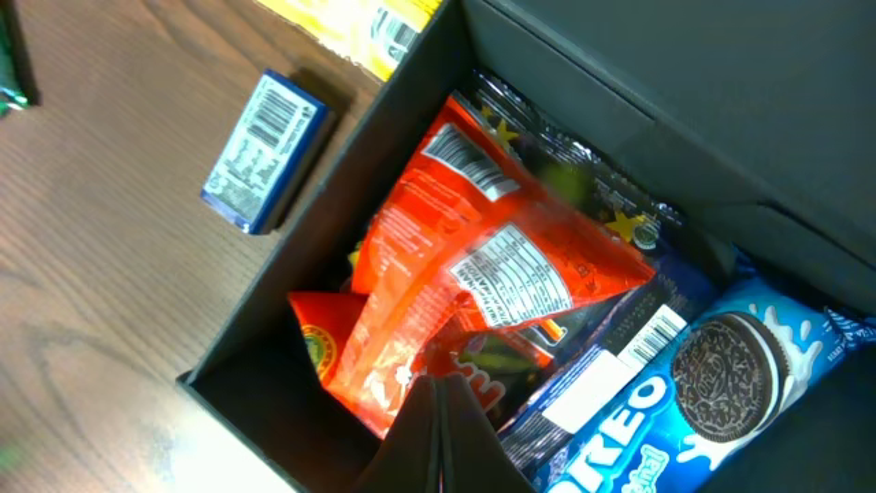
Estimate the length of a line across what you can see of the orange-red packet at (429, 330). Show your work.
Actual size ≈ 11.3 cm
Endpoints: (359, 414), (546, 192)
Size in pixels = √((546 − 359)² + (414 − 192)²) = 290 px
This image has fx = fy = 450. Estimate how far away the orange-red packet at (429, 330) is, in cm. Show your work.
Depth = focal length × actual size / size in pixels = 450 × 11.3 / 290 = 17.5 cm
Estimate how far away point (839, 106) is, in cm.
12.9
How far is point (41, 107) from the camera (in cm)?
27.7
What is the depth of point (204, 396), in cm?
17.3
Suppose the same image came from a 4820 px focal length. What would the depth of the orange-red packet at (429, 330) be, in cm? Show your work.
Depth = focal length × actual size / size in pixels = 4820 × 11.3 / 290 = 187.8 cm
